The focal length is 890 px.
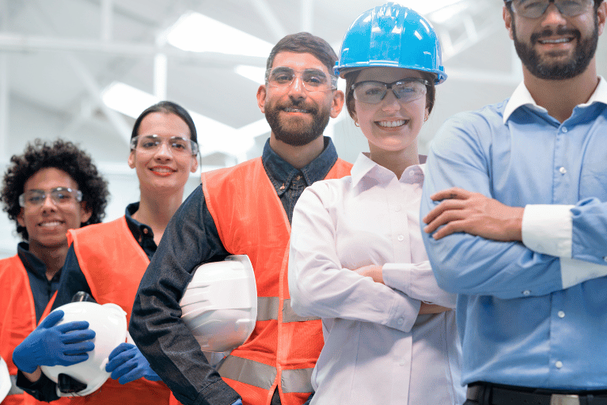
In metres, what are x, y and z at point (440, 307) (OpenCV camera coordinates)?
(0.32, 0.25, 2.08)

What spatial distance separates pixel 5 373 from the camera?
353cm

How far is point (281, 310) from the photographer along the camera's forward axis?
96.3 inches

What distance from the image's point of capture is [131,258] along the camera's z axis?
323 cm

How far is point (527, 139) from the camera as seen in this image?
6.32 feet

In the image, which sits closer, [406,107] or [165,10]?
[406,107]

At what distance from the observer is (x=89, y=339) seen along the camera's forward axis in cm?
297

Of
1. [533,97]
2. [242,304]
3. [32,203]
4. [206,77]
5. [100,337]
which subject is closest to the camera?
[533,97]

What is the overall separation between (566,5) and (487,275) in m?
0.62

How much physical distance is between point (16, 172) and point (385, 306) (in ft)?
8.62

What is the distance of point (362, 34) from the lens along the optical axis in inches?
89.8

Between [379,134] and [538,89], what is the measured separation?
17.3 inches

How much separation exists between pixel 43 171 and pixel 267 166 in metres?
1.73

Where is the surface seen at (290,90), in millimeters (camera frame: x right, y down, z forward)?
(-39, -328, 2619)

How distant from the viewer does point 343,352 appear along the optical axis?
211 cm

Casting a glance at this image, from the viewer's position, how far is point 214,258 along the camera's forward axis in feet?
8.43

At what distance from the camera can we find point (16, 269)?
3707 millimetres

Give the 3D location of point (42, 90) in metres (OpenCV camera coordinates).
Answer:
(-5.70, -2.45, 19.76)

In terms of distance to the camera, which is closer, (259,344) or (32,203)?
(259,344)

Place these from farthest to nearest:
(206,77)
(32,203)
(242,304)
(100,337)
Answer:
(206,77), (32,203), (100,337), (242,304)

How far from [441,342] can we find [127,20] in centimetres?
1428

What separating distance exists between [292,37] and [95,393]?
1429 millimetres
